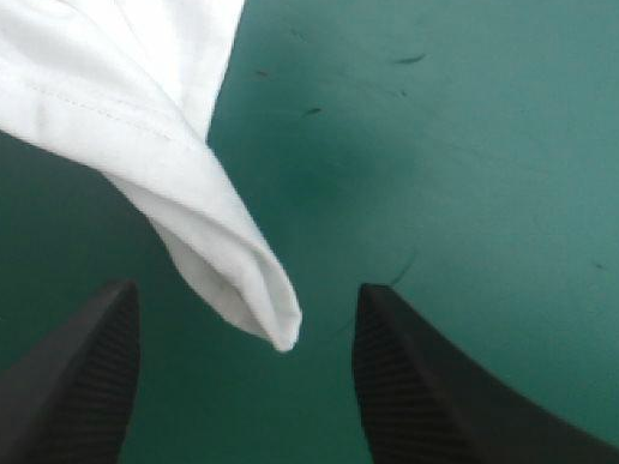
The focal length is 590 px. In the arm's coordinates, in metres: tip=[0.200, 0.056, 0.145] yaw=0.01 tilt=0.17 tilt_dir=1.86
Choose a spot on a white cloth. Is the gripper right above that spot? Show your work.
White cloth: pixel (77, 28)
Where the gripper would land: (250, 272)
Error right in the picture ≈ -0.048 m
Error up in the picture ≈ 0.060 m
Picture right, in the arm's axes = (cos(yaw), sin(yaw)) = (cos(0.01), sin(0.01)) = (1.000, 0.010)
Picture up, in the arm's axes = (-sin(yaw), cos(yaw)) = (-0.010, 1.000)
Move = error right · picture right + error up · picture up = -0.048 · (1.000, 0.010) + 0.060 · (-0.010, 1.000) = (-0.049, 0.060) m
Goal = tip + move = (0.200, 0.056) + (-0.049, 0.060) = (0.151, 0.116) m
Length of the move = √((-0.049)² + 0.060²) = 0.077 m
Lined up (within 0.02 m)? 0.077 ≥ 0.02, so no
